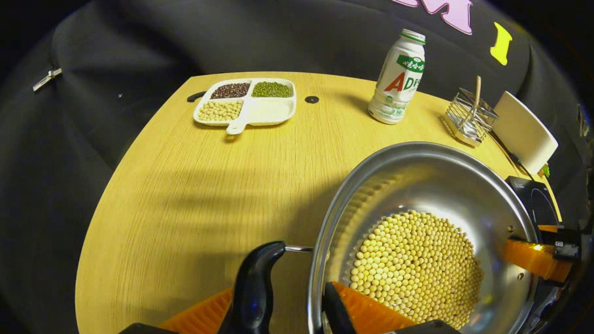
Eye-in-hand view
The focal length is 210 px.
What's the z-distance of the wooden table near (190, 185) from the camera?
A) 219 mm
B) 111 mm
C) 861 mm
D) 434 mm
A
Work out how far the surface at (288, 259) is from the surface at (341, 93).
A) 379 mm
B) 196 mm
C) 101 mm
A
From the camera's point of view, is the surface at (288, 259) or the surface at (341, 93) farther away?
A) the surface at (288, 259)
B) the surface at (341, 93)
B
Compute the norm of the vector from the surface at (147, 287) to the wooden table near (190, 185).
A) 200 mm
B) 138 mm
B
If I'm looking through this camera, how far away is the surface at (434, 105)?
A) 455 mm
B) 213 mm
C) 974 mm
A
